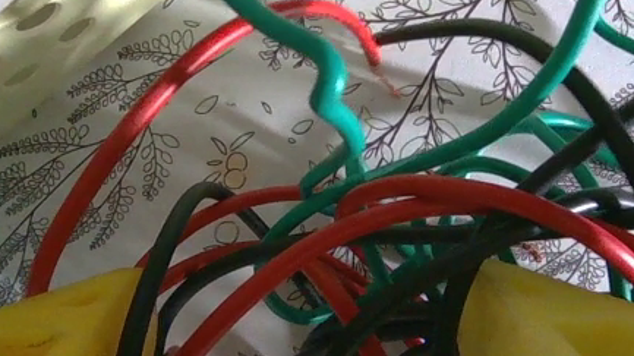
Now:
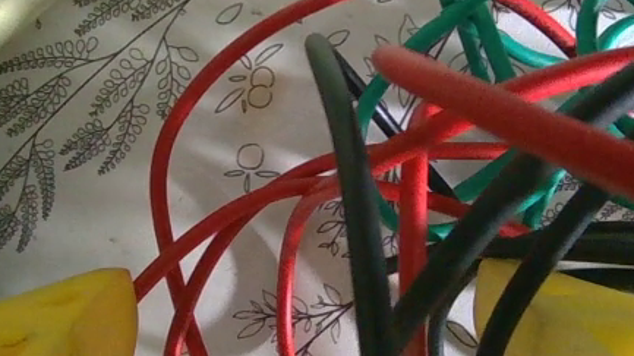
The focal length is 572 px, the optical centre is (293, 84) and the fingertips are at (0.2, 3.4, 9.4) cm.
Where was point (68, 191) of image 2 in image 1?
[62, 265]
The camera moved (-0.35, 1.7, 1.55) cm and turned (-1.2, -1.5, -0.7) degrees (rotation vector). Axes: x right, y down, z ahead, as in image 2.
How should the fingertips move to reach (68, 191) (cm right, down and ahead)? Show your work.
Match in image 1: (62, 265)
Lens distortion: small
With the camera's turn undone = (62, 265) rotated by (1.2, 1.5, 0.7) degrees = (79, 247)
Shift in y = 247 − 191 = 56 px
Pixels from centre = 247 − 84 = 163 px
Depth = (focal length × move down − pixels from centre × move ahead) ÷ shift = (572 × 1.7 − 163 × 1.55) ÷ 56 = (972.4 − 252.65) ÷ 56 = 719.75 ÷ 56 = 12.9 cm
Right of the camera = (x − centre x) × depth ÷ focal length = (68 − 293) × 12.9 ÷ 572 = -5.1 cm
Down from the camera = (y − centre y) × depth ÷ focal length = (191 − 84) × 12.9 ÷ 572 = 2.4 cm
Offset = (right, down, depth) − fingertips = (-5.1, 2.4, 12.9) − (0.2, 3.4, 9.4) = (-5.3, -1.0, 3.5) cm
Between the fingers? no
